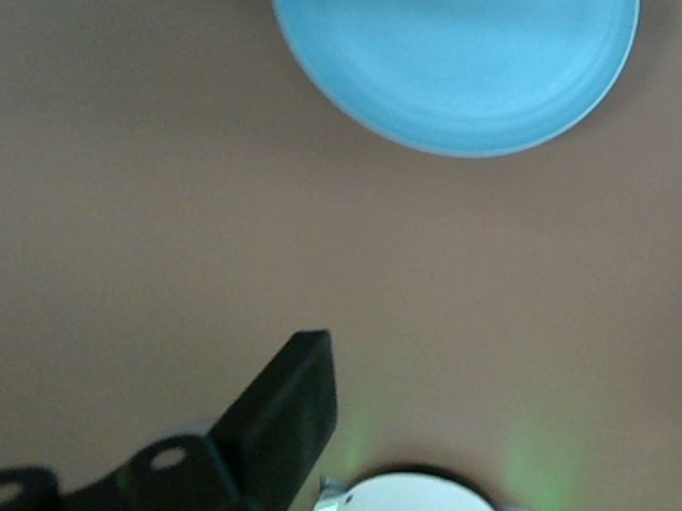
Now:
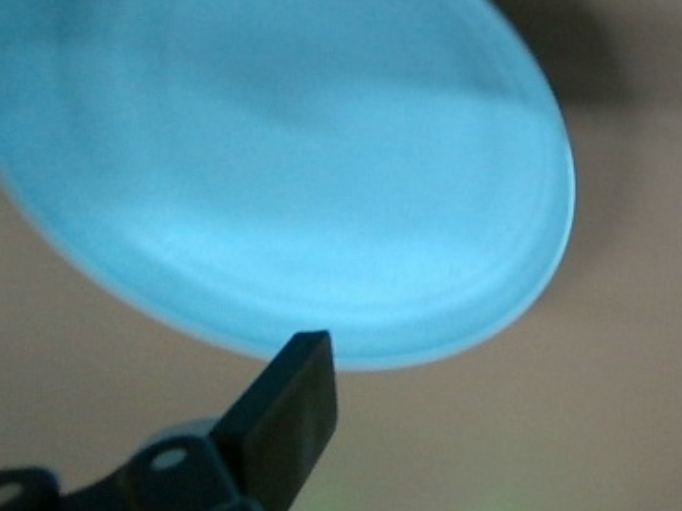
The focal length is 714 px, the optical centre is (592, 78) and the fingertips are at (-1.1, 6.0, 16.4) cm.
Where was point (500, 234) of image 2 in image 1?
[585, 39]
